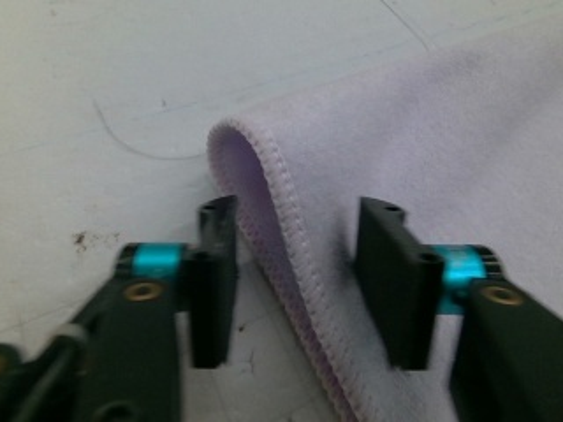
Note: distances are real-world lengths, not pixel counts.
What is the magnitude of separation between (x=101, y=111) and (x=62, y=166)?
26 mm

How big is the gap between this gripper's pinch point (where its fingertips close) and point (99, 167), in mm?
66

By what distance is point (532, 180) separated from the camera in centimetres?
13.4

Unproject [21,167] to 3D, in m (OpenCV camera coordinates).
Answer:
(-0.083, -0.014, 0.116)

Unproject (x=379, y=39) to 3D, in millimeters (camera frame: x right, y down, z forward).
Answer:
(45, -80, 179)

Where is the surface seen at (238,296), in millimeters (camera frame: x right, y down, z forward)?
(-12, 24, 105)

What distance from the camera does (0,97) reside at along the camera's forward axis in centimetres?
12.9

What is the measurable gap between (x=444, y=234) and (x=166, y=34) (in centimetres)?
13.5

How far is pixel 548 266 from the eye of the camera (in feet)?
0.360

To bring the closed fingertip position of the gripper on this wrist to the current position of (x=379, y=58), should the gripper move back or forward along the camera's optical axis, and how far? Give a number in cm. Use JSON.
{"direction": "forward", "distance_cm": 5.8}

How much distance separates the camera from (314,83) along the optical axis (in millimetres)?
157

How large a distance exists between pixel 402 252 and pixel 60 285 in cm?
8.7

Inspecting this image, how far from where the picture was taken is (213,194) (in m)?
0.122

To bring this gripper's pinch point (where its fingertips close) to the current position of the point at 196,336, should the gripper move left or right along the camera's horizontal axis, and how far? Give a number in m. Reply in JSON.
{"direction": "left", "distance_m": 0.020}

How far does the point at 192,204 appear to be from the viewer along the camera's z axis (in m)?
0.119

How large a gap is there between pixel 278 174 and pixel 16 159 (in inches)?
3.61

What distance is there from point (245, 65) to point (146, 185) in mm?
69

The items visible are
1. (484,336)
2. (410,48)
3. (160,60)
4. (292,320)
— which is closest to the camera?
(484,336)

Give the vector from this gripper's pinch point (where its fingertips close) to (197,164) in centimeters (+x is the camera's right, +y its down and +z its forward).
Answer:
(-3.2, -2.3, 1.3)

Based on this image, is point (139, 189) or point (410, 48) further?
point (410, 48)

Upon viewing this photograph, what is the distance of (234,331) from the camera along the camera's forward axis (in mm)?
101

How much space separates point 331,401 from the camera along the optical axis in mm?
84

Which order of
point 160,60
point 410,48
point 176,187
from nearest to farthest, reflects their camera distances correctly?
1. point 176,187
2. point 160,60
3. point 410,48

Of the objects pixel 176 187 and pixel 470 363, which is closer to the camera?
pixel 470 363

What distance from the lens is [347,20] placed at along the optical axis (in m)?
0.184

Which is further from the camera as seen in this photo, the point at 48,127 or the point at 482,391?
the point at 48,127

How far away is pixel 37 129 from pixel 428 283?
12.9 cm
